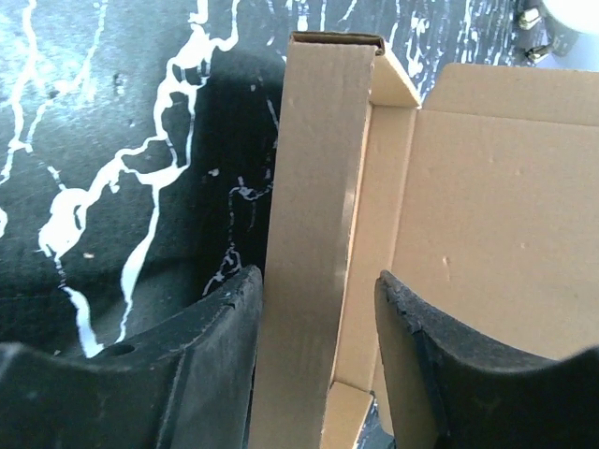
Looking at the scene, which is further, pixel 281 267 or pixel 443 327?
pixel 281 267

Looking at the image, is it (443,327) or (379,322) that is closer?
(443,327)

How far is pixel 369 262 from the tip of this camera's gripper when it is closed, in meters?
0.091

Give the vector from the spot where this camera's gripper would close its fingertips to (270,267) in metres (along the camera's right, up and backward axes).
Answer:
(-0.016, 0.005, 0.010)

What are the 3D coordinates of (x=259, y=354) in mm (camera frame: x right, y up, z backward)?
(-14, -47, -146)

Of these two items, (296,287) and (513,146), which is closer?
(296,287)

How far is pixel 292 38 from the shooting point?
12.6 centimetres

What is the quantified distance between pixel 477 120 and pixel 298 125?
11.3cm

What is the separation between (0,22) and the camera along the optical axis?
10.1 centimetres

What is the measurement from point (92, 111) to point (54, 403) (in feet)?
0.333

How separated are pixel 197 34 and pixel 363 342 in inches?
7.39

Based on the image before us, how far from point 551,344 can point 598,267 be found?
4.6 cm

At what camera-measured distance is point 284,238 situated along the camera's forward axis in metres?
0.136

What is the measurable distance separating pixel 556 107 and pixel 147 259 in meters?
0.189

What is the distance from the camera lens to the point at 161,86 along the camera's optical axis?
13.7 centimetres

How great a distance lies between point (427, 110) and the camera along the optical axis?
20.5 centimetres

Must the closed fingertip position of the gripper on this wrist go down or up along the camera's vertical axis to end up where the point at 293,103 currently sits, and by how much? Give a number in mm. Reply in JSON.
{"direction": "up", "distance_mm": 57}

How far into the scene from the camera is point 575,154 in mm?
180

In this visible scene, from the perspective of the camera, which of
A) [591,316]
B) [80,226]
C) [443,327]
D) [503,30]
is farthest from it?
[503,30]

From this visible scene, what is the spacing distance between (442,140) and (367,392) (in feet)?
0.516

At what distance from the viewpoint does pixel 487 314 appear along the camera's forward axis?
0.208m

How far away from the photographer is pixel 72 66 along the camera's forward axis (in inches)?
4.52

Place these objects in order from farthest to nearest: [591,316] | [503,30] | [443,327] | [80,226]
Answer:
[503,30], [591,316], [80,226], [443,327]

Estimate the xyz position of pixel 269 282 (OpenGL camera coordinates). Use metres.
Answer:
(-0.010, -0.020, -0.140)

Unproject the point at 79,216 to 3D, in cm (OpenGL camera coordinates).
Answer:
(-6.6, 0.2, -12.5)

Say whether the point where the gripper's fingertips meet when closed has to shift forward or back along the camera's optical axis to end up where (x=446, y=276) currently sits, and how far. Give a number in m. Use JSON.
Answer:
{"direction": "forward", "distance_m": 0.065}

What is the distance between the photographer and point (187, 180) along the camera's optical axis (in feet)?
0.504
